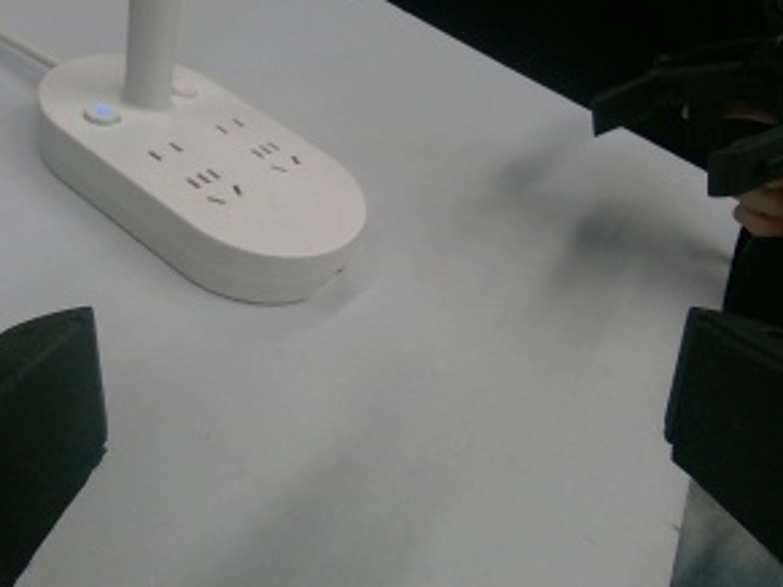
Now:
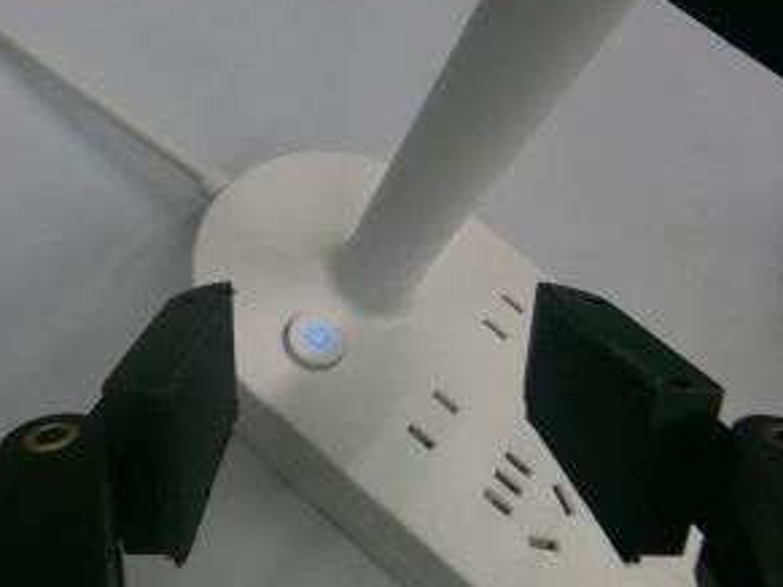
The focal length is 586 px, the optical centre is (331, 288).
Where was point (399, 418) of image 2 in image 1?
[144, 147]
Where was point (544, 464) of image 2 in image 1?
[230, 176]
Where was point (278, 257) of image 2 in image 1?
[91, 86]
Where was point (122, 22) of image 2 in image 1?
[35, 17]
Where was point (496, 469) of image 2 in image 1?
[198, 173]
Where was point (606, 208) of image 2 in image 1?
[360, 130]
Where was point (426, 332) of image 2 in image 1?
[174, 123]
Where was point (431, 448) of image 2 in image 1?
[160, 160]
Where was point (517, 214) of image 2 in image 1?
[289, 124]
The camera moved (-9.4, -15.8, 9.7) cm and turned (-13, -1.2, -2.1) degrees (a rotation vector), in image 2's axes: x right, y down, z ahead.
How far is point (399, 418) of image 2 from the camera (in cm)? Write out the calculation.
Same point in image 1: (144, 147)
Lens distortion: small
Corrected for the turn = (144, 147) rotated by (13, 1.2, 2.1) degrees = (150, -10)
Disparity in y = -10 - 418 = -428 px
Pixels from centre = -10 - 288 = -298 px
Depth = (focal length × move down - pixels from centre × move ahead) / disparity = (586 × (-15.8) - (-298) × 9.7) / (-428) = (-9258.8 - (-2890.6)) / (-428) = -6368.2 / (-428) = 14.9 cm
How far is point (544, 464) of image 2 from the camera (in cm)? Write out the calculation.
Same point in image 1: (230, 176)
Lens distortion: small
Corrected for the turn = (230, 176) rotated by (13, 1.2, 2.1) degrees = (243, 26)
Disparity in y = 26 - 464 = -438 px
Pixels from centre = 26 - 288 = -262 px
Depth = (focal length × move down - pixels from centre × move ahead) / disparity = (586 × (-15.8) - (-262) × 9.7) / (-438) = (-9258.8 - (-2541.4)) / (-438) = -6717.4 / (-438) = 15.3 cm
